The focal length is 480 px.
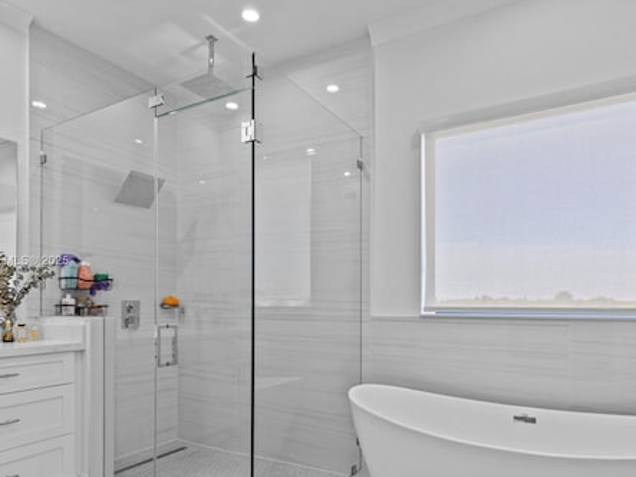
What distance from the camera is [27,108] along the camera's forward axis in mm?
2920

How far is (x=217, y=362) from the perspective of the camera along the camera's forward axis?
7.14 ft

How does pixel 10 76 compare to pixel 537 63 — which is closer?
pixel 537 63

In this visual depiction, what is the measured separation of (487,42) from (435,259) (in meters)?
1.20

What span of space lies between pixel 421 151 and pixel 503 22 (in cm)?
78

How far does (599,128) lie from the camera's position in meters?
2.26

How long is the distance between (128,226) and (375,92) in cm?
162

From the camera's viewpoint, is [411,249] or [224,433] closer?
[224,433]

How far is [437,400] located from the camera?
7.60ft

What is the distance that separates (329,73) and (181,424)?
227 centimetres

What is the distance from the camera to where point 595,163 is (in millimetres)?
2252

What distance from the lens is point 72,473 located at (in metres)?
2.37

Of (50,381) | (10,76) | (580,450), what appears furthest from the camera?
(10,76)

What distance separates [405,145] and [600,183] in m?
1.05

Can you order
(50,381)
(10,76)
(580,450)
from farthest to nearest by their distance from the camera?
(10,76) > (50,381) > (580,450)

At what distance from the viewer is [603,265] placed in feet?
7.20

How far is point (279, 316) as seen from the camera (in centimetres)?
228

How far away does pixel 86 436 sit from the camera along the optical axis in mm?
2434

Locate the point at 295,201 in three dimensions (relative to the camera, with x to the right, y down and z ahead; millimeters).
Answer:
(-111, -181, 2424)

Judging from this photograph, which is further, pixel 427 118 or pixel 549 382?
pixel 427 118

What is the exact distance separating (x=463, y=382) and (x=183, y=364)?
55.9 inches

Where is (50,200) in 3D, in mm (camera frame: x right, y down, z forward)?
(-1551, -217, 2897)

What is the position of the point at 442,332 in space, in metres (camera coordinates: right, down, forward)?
(0.68, 0.51, 2.54)
